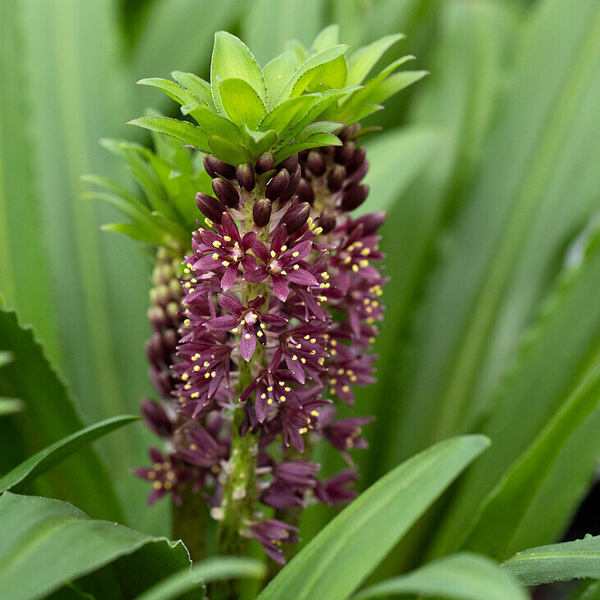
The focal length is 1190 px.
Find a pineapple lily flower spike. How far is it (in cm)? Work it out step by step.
Location: (264, 286)
Opposite edges: (239, 552), (293, 44)
Size in the image = sqrt((293 - 239)^2 + (552 - 44)^2) = 511 px
True size: about 15.5 cm
Distance from the camera = focal length * true size / size in the image = 1190 * 15.5 / 511 = 36.1 cm
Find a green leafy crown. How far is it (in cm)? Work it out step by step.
Location: (277, 98)
Opposite edges: (131, 123), (422, 71)
Size in the image = sqrt((422 - 131)^2 + (123 - 71)^2) = 296 px
True size: about 8.6 cm
Distance from the camera = focal length * true size / size in the image = 1190 * 8.6 / 296 = 34.6 cm
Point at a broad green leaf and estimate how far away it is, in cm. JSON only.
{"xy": [6, 333], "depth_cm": 39.0}
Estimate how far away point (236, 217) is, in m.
0.355
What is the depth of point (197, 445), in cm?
38.4
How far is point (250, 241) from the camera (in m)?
0.346
